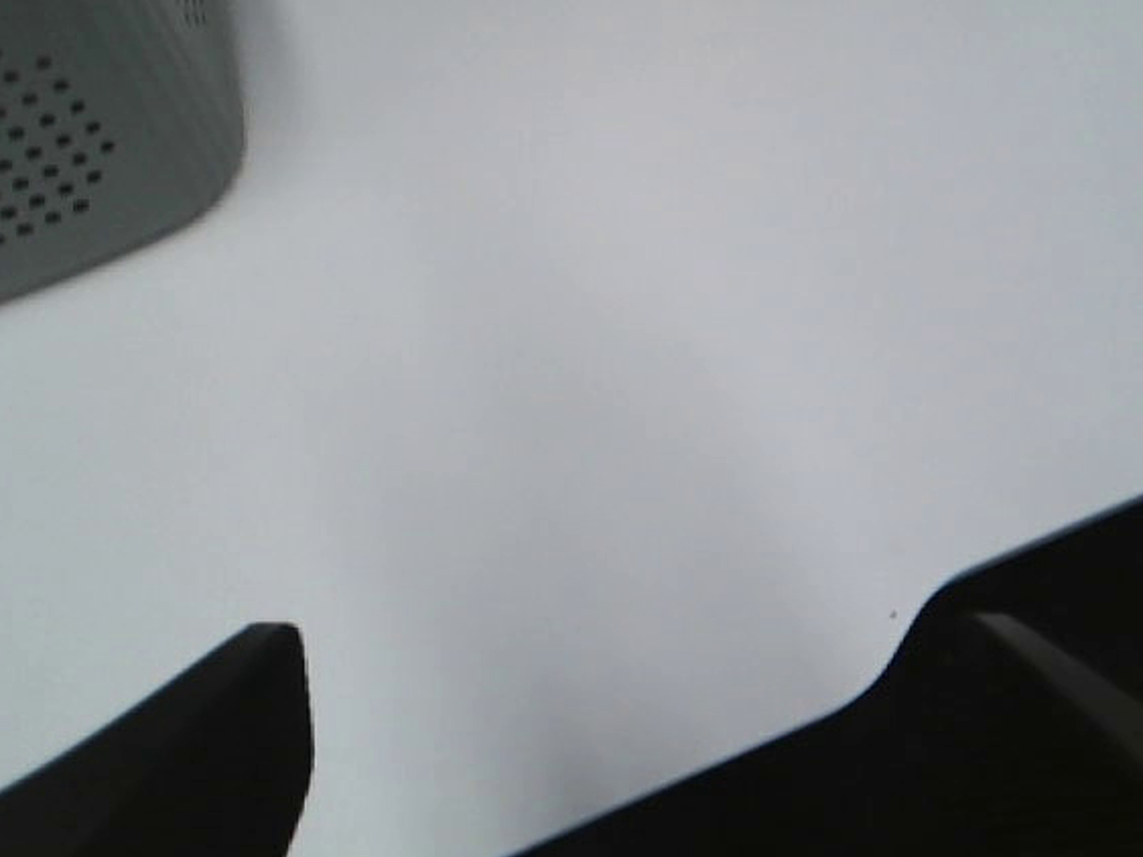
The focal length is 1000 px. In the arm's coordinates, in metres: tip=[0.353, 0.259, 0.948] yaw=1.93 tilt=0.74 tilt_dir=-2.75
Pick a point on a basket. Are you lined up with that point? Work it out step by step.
Basket: at (94, 135)
Spot straight below the gripper: (625, 774)
Error right in the image ≈ -0.182 m
Error up in the image ≈ 0.201 m
Image right, in the arm's axes = (cos(yaw), sin(yaw)) = (cos(1.93), sin(1.93)) = (-0.352, 0.936)
Image up, in the arm's axes = (-sin(yaw), cos(yaw)) = (-0.936, -0.352)
Move = error right · image right + error up · image up = -0.182 · (-0.352, 0.936) + 0.201 · (-0.936, -0.352) = (-0.124, -0.241) m
Target = tip + move = (0.353, 0.259) + (-0.124, -0.241) = (0.229, 0.018) m
Distance to move = √((-0.124)² + (-0.241)²) = 0.271 m
Lined up (within 0.02 m)? 0.271 ≥ 0.02, so no
